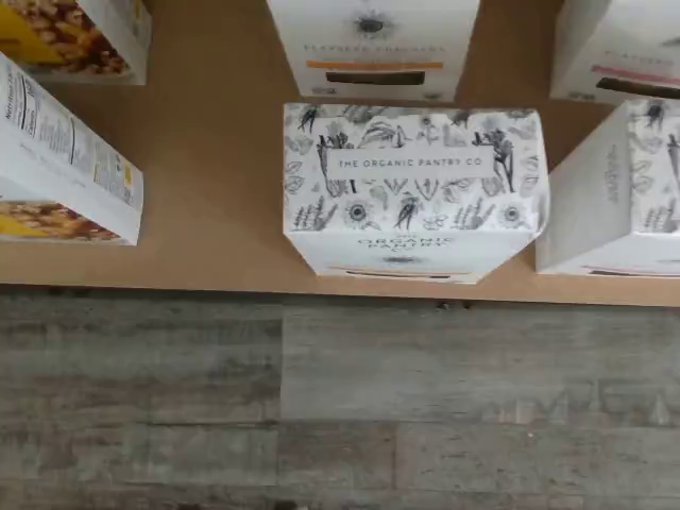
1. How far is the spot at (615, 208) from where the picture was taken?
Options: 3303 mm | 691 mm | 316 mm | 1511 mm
316 mm
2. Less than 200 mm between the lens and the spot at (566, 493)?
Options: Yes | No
No
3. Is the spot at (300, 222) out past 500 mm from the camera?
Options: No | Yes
No
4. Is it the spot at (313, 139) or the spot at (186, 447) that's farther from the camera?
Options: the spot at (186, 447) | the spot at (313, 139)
the spot at (186, 447)
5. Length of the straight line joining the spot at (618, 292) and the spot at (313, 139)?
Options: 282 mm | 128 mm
282 mm
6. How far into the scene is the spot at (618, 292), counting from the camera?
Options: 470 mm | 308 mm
470 mm
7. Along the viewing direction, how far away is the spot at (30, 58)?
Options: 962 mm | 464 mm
464 mm
